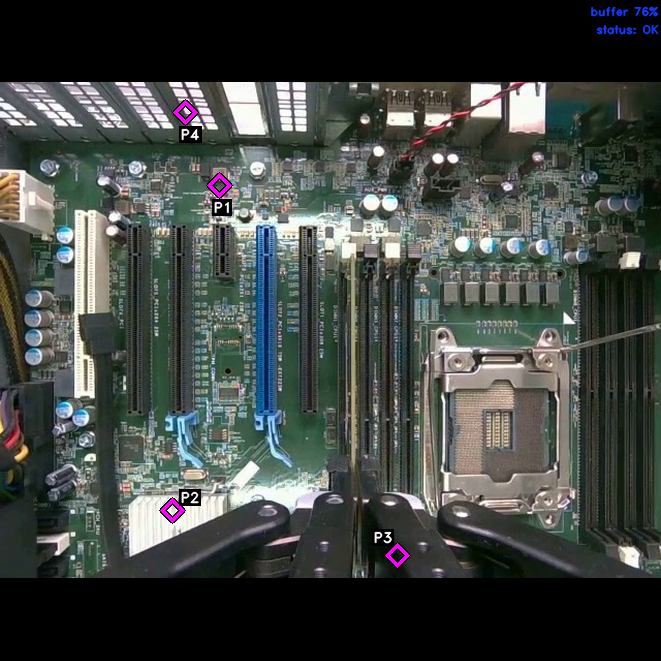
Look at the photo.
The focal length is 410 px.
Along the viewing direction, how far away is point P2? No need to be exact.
19 centimetres from the camera.

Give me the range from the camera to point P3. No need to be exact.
Roughly 8 centimetres from the viewpoint.

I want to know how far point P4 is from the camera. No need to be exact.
17 centimetres from the camera.

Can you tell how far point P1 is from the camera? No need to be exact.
Looks like 20 centimetres.

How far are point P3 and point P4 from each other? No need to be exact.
Around 18 centimetres, point to point.

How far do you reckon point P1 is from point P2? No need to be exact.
The distance is about 16 centimetres.

